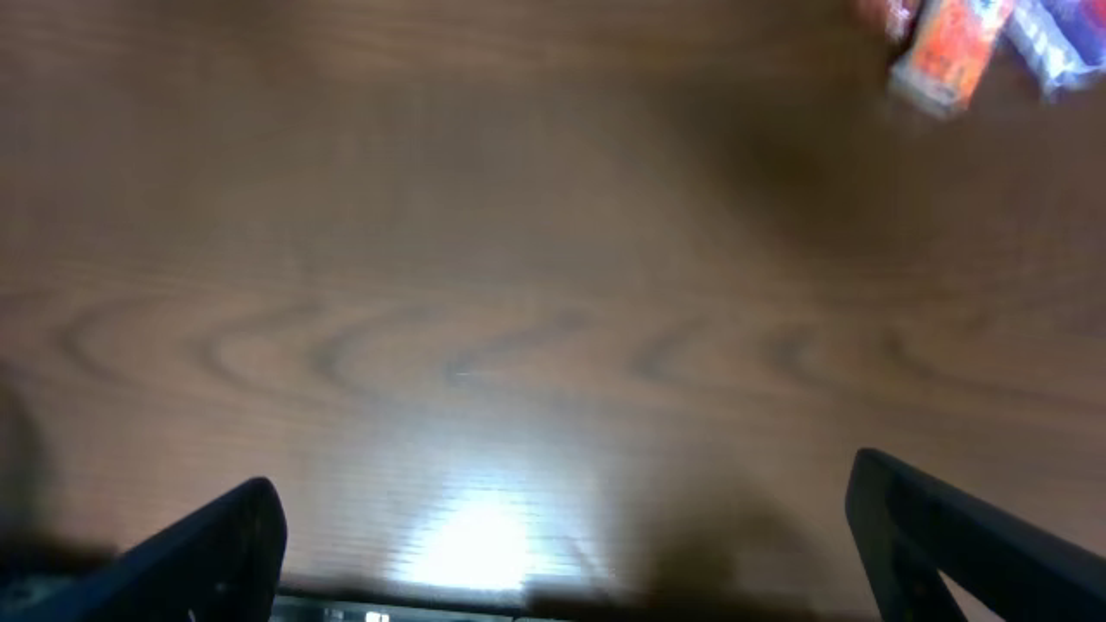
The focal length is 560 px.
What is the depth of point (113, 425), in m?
0.421
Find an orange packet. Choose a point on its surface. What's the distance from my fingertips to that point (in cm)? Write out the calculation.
Where the fingertips would meet: at (546, 514), depth ≈ 9.5 cm
Orange packet: at (939, 69), depth ≈ 36.6 cm
Forward = object depth - fingertip depth = 36.6 - 9.5 = 27.1 cm
Right of the fingertips ≈ 25.8 cm
Down from the fingertips ≈ -19.2 cm
Straight-line distance = √(forward² + right² + down²) = √(27.1² + 25.8² + (-19.2)²) = 42.1 cm
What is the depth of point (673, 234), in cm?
40.2
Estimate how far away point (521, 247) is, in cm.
40.9
